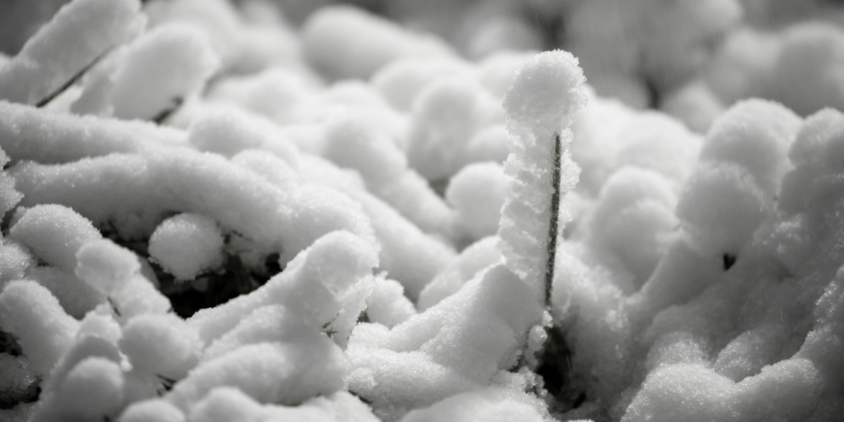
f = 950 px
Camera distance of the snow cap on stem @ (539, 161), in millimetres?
The depth is 219mm.
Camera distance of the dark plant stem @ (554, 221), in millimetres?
The depth is 225mm.
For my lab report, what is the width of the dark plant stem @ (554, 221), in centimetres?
About 0.2cm across.
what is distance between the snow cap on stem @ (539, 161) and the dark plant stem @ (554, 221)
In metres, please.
It's about 0.016m.
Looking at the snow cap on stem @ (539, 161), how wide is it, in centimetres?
Close to 1.7cm.
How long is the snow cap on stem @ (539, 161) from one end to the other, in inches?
2.2in end to end.
